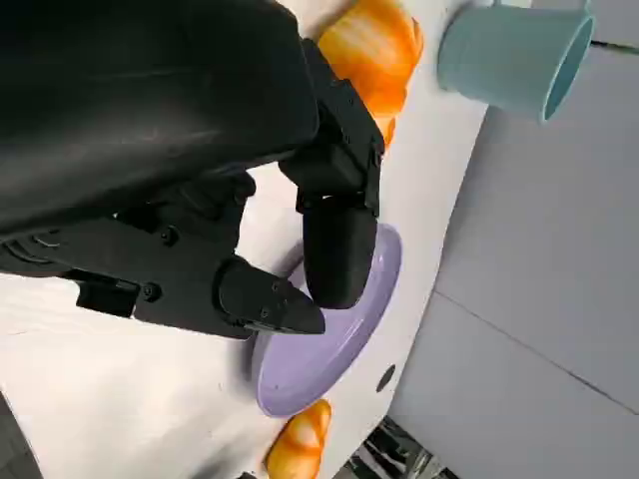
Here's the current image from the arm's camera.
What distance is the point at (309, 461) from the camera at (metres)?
0.395 m.
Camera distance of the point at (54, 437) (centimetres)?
19.2 cm.
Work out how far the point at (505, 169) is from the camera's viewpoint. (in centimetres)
45.7 cm.
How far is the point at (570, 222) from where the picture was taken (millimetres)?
430 mm.
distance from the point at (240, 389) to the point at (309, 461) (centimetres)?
14.4 cm.
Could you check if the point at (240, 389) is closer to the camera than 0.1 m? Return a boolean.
False
